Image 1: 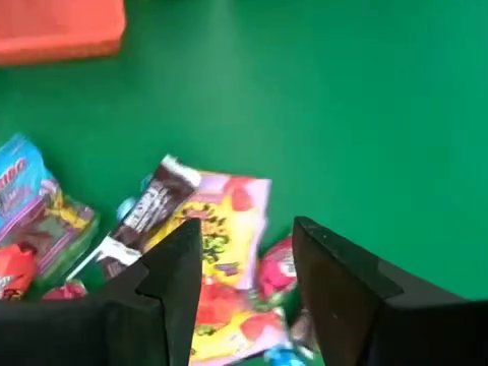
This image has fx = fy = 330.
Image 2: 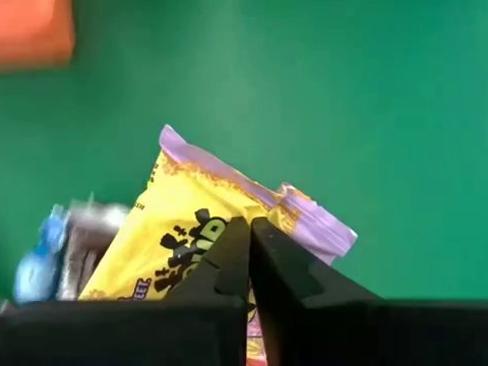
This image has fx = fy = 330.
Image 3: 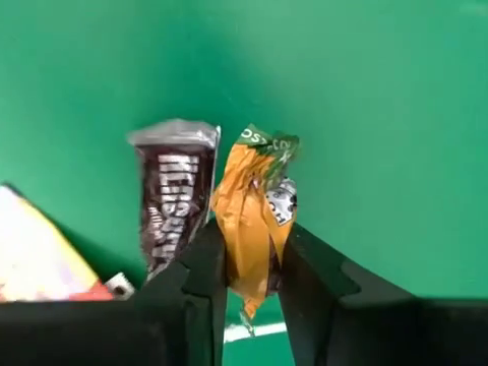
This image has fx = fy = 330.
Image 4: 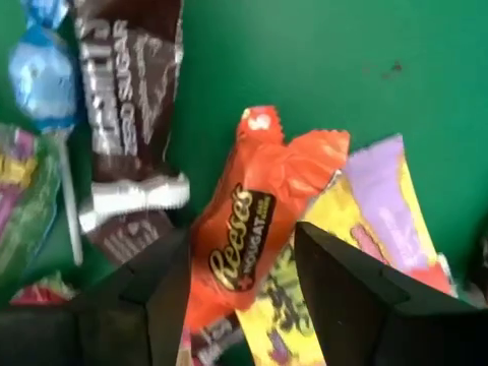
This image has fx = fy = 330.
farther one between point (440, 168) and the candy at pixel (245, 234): point (440, 168)
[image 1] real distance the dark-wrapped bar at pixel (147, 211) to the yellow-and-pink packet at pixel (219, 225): 4.9 centimeters
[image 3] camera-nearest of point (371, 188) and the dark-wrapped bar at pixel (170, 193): the dark-wrapped bar at pixel (170, 193)
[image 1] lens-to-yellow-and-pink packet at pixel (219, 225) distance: 22.7 centimeters
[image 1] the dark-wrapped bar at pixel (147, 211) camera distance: 21.1 centimeters
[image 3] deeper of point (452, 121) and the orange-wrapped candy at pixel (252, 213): point (452, 121)
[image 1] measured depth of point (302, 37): 26.0 centimeters
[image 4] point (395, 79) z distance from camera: 10.9 centimeters
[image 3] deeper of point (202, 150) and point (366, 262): point (366, 262)
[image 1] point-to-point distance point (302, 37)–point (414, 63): 9.4 centimeters
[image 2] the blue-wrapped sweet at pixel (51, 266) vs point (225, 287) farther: the blue-wrapped sweet at pixel (51, 266)
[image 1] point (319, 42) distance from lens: 26.2 centimeters
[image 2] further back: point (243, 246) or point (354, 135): point (354, 135)
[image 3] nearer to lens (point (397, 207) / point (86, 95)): point (86, 95)
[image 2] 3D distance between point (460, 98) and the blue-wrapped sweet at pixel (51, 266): 21.4 centimeters
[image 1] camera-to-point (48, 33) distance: 22.2 centimeters
